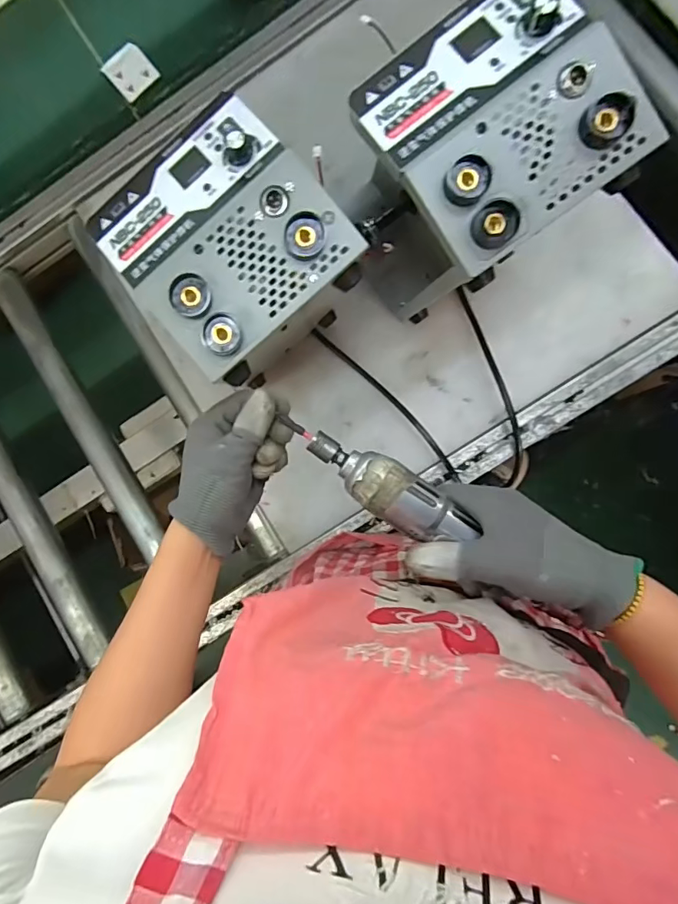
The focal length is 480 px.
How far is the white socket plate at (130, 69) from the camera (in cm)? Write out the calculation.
Edges: (114, 53), (146, 91)
True span ≈ 7.2 cm
Span in pixels = √((146 - 114)² + (91 - 53)²) = 50 px
Distance from the camera = focal length × true span / span in pixels = 480 × 7.2 / 50 = 69.1 cm
